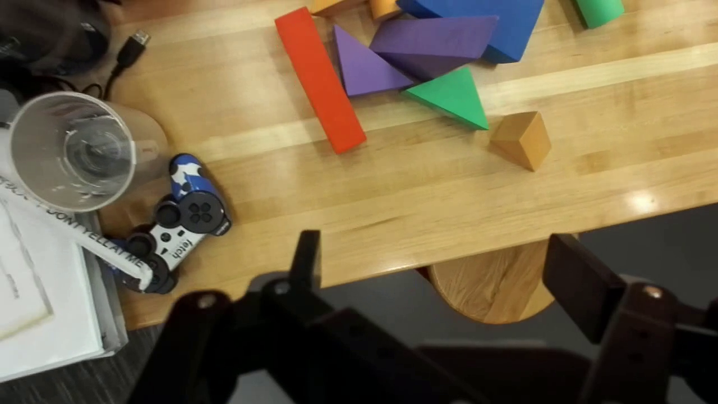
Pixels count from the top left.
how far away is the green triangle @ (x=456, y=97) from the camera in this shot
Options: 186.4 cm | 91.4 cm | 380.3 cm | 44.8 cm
44.8 cm
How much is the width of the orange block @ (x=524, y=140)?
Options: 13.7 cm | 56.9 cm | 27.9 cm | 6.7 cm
6.7 cm
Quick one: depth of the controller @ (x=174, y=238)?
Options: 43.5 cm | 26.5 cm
43.5 cm
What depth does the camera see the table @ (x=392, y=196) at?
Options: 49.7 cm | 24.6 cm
49.7 cm
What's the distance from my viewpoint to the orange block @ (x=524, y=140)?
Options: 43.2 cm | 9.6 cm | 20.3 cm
43.2 cm
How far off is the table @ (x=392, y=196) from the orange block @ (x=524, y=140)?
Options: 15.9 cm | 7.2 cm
15.9 cm
